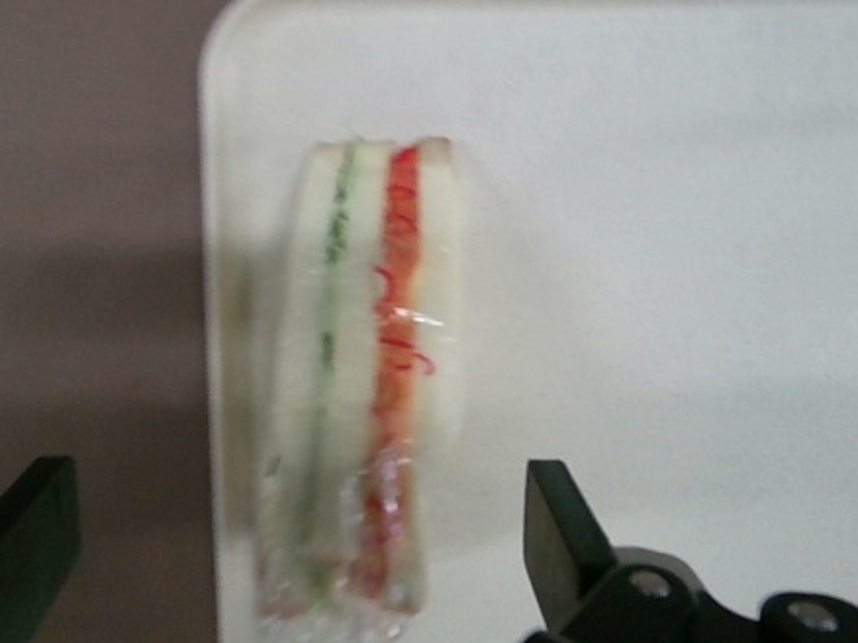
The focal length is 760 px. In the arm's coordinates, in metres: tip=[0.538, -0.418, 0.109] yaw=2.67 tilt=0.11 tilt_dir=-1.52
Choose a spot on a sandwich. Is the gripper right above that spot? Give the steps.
Sandwich: at (369, 393)
Where the gripper would land: (327, 403)
Offset right in the picture ≈ 0.011 m
Offset up in the picture ≈ 0.002 m
Picture right, in the arm's axes = (cos(yaw), sin(yaw)) = (cos(2.67), sin(2.67)) = (-0.891, 0.454)
Picture up, in the arm's axes = (-sin(yaw), cos(yaw)) = (-0.454, -0.891)
Move = offset right × picture right + offset up × picture up = 0.011 × (-0.891, 0.454) + 0.002 × (-0.454, -0.891) = (-0.011, 0.003) m
Goal = tip + move = (0.538, -0.418) + (-0.011, 0.003) = (0.527, -0.415) m
Length of the move = √((-0.011)² + 0.003²) = 0.011 m
Lined up (within 0.02 m)? 0.011 < 0.02, so yes
